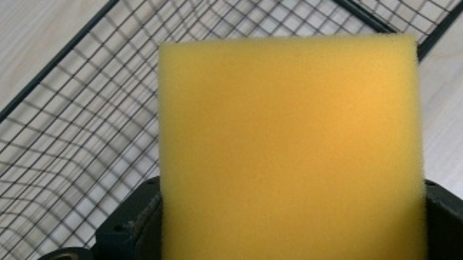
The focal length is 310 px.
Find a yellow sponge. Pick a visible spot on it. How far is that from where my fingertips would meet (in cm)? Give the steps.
Where the fingertips would meet: at (285, 192), depth ≈ 11.4 cm
Yellow sponge: at (287, 193), depth ≈ 7.2 cm
Ahead = object depth − fingertip depth = 7.2 − 11.4 = -4.2 cm
Right of the fingertips ≈ -0.3 cm
Down from the fingertips ≈ -0.2 cm
Straight-line distance = √(ahead² + right² + down²) = √((-4.2)² + (-0.3)² + (-0.2)²) = 4.2 cm
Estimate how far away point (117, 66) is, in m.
0.24
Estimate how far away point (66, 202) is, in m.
0.23
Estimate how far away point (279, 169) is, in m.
0.07
